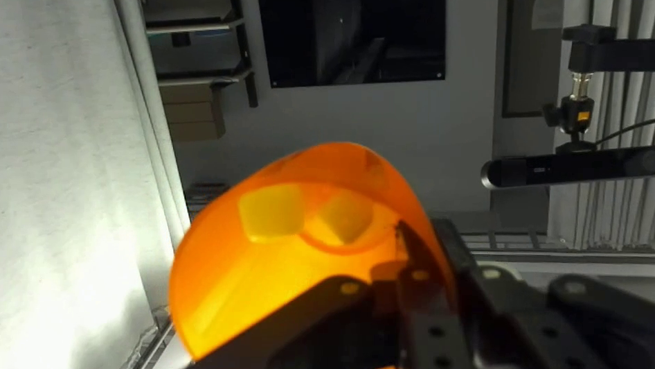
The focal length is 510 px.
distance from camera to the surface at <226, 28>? 383.0 centimeters from the camera.
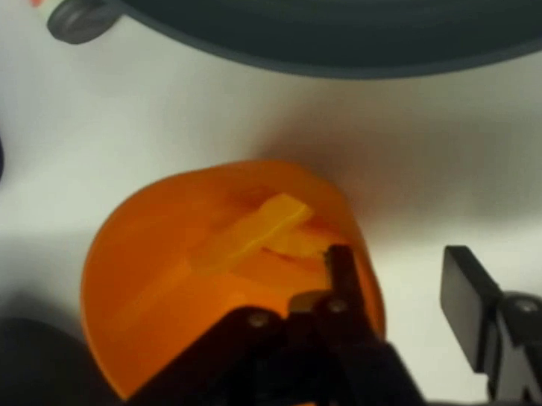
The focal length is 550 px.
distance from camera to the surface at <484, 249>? 19.5 centimeters from the camera.
